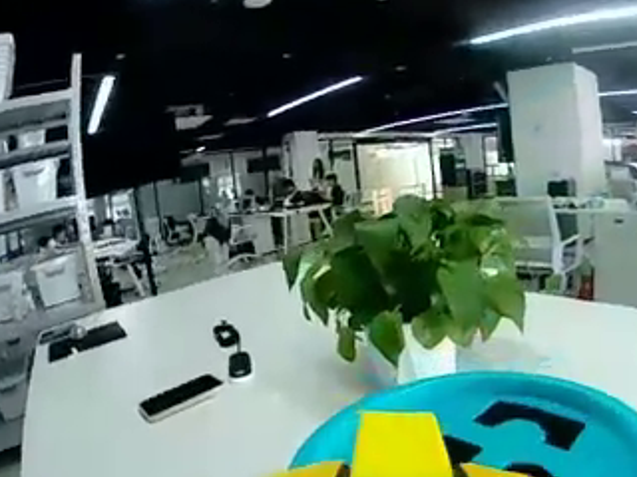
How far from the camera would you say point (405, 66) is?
About 4.522 m.
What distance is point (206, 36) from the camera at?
About 3.472 m.
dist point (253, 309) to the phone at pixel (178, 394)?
About 0.581 m.
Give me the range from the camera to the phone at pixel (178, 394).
About 0.709 m.
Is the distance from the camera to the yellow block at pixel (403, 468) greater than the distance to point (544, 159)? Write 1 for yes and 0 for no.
0
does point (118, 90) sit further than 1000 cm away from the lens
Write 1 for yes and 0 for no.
0
